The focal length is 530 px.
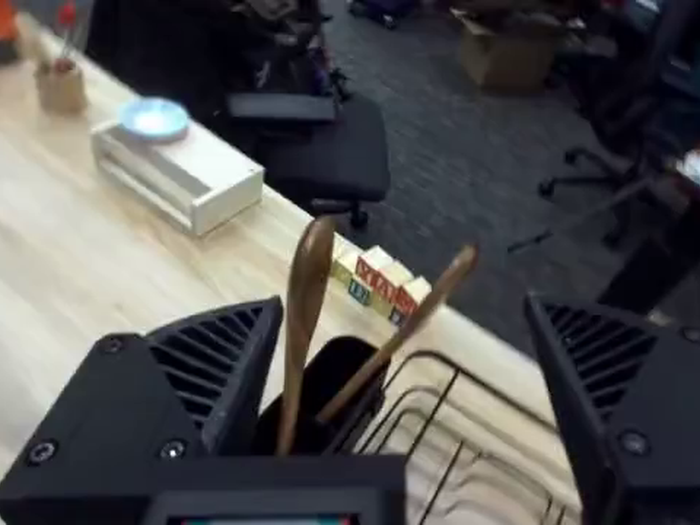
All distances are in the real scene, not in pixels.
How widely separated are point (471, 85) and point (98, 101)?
8.861 feet

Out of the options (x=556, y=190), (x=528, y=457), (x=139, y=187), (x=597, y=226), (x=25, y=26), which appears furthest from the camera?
(x=556, y=190)

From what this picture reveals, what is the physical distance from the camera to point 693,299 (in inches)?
83.07

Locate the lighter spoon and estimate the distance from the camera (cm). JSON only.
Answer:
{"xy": [388, 349], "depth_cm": 42.3}

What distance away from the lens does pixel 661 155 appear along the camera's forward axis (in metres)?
1.945

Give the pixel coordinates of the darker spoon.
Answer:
[306, 315]

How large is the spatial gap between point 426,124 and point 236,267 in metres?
2.247

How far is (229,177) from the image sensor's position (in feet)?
2.212

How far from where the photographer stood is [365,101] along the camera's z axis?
1698mm

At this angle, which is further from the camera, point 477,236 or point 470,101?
point 470,101

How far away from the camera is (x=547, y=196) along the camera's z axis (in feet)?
8.050

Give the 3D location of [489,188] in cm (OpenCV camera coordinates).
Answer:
(64.3, -34.0, 241.1)

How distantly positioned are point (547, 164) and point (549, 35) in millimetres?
844

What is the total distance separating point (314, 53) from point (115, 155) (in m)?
0.909

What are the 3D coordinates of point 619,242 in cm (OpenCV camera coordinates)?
(120.4, -8.8, 229.4)

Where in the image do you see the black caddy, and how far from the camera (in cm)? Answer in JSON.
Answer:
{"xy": [318, 394], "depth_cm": 45.5}

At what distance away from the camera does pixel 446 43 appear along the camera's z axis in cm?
351.6

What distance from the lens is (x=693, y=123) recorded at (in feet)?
6.051

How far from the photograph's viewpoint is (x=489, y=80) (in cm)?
308.7

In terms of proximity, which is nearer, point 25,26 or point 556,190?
point 25,26
